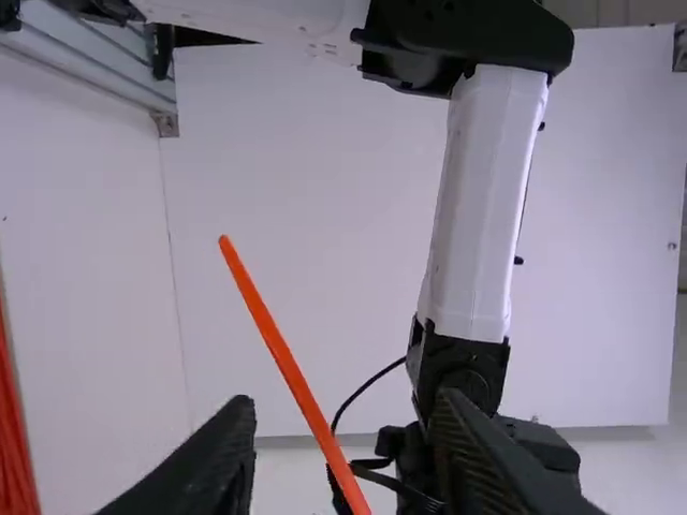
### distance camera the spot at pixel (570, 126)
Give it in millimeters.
765 mm

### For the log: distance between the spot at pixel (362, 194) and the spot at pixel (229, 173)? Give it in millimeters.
252 mm

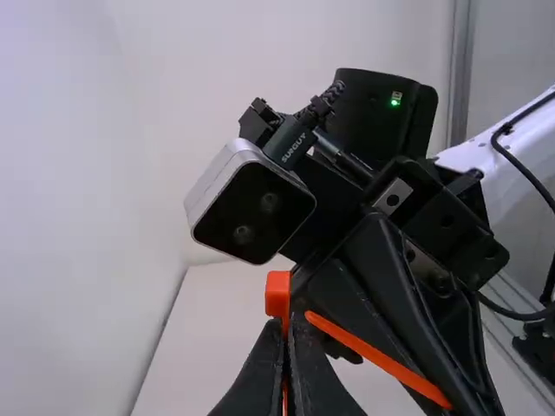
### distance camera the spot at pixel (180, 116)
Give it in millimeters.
866 mm

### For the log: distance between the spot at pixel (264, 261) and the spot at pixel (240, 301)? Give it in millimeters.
734 mm

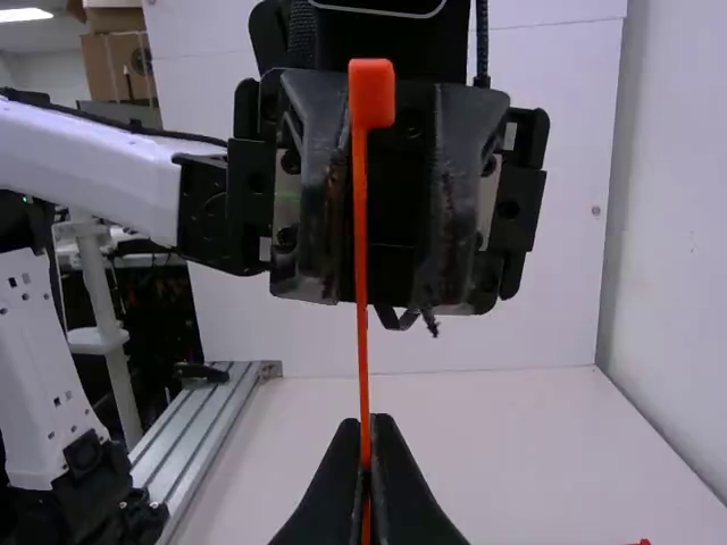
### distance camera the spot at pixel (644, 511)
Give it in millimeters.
532 mm

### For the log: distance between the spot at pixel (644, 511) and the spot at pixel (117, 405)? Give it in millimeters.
1178 mm

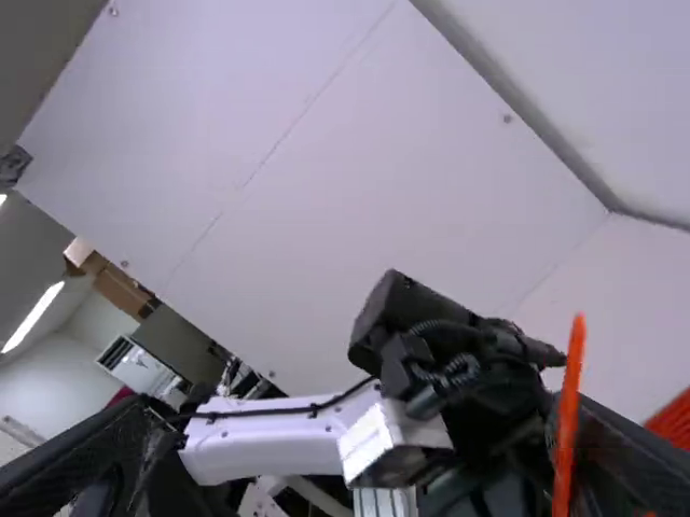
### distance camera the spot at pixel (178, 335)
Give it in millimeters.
1863 mm

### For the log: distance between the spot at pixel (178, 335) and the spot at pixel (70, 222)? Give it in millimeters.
1108 mm

